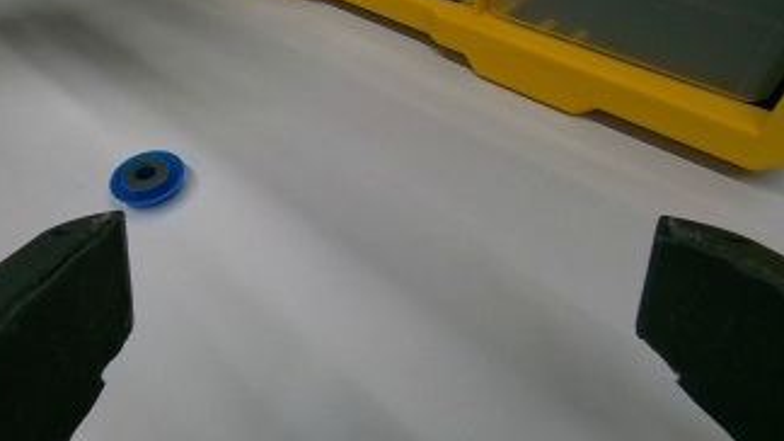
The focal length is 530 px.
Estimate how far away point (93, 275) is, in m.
0.075
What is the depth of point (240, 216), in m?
0.200
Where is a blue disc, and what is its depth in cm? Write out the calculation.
Location: (148, 178)
Endpoints: (111, 191), (184, 167)
Span in the image = √((184 - 111)² + (191 - 167)²) = 77 px
Real span ≈ 2.9 cm
Distance from the camera = focal length × real span / span in the image = 530 × 2.9 / 77 = 20.0 cm
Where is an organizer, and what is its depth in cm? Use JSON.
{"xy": [642, 10], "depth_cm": 20.1}
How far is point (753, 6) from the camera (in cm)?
17.6
